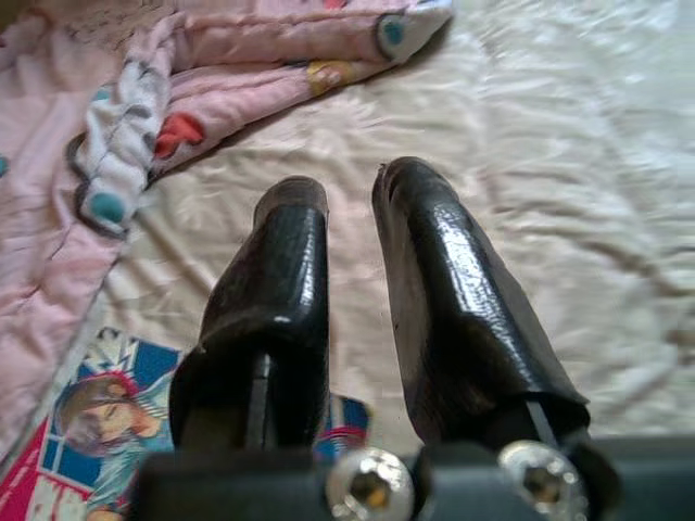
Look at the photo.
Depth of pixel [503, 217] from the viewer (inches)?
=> 15.8 inches
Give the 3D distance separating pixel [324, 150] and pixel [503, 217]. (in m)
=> 0.198 meters
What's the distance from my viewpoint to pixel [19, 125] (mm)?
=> 404 millimeters
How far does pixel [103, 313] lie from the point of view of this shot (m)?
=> 0.338 meters
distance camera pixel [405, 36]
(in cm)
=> 54.7 centimeters
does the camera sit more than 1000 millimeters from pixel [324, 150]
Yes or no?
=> no
